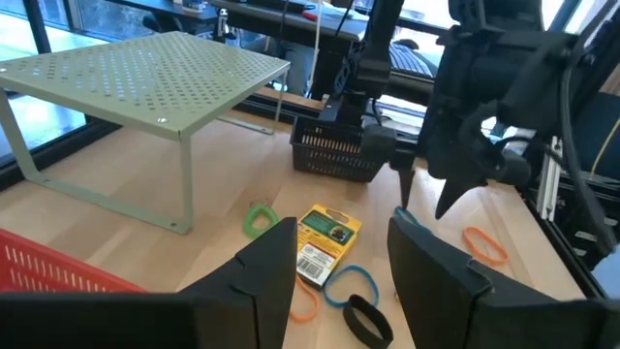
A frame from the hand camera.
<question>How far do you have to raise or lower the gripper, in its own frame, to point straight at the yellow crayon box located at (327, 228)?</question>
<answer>13.7 cm down</answer>
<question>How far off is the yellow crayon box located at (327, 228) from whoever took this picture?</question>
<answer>39.1 cm</answer>
